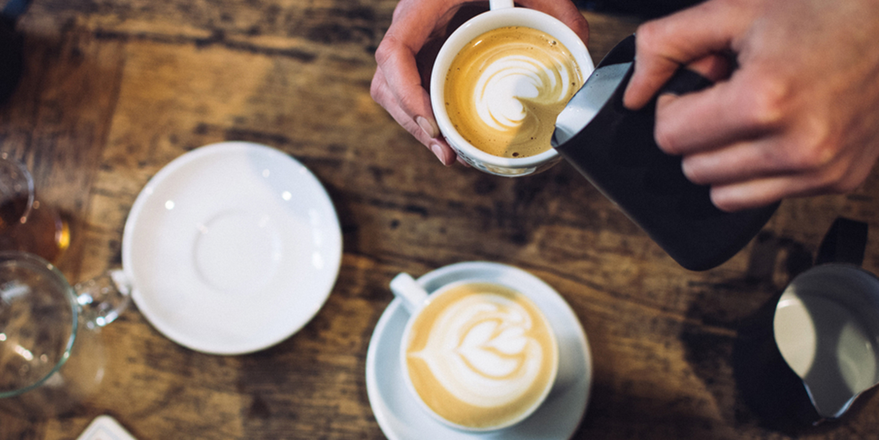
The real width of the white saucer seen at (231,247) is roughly 5.9 inches.
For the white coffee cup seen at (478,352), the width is 4.2 inches.
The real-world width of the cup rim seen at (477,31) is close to 3.3 inches.
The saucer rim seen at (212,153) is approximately 5.9 inches in width.
